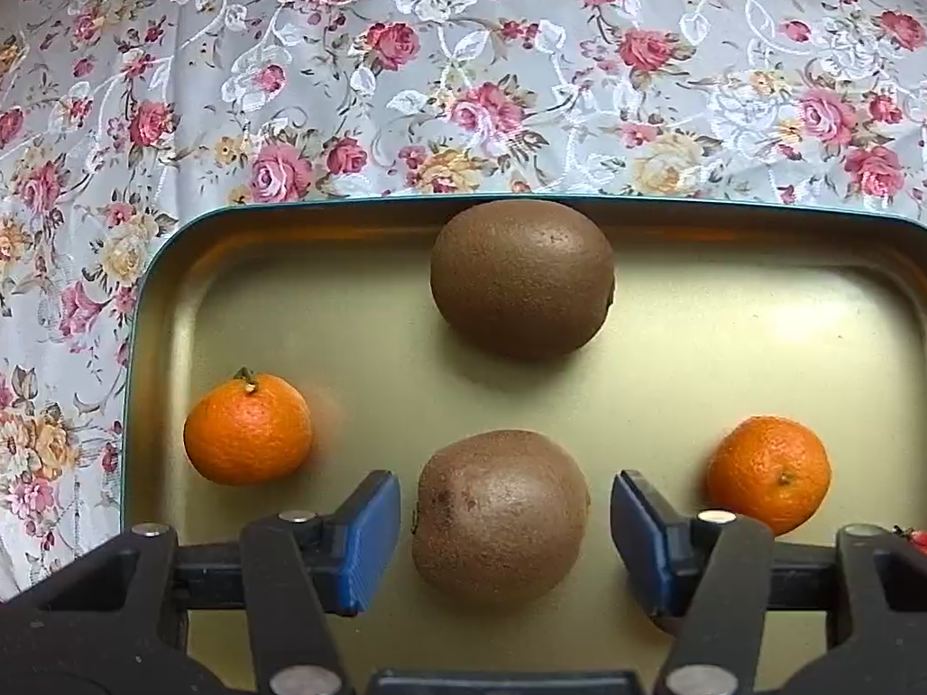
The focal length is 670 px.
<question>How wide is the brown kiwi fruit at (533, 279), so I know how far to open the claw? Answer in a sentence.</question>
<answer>The real-world width of the brown kiwi fruit at (533, 279) is close to 5.7 centimeters.</answer>
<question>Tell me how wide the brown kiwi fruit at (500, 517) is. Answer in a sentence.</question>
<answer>The span of the brown kiwi fruit at (500, 517) from edge to edge is 5.2 centimeters.</answer>
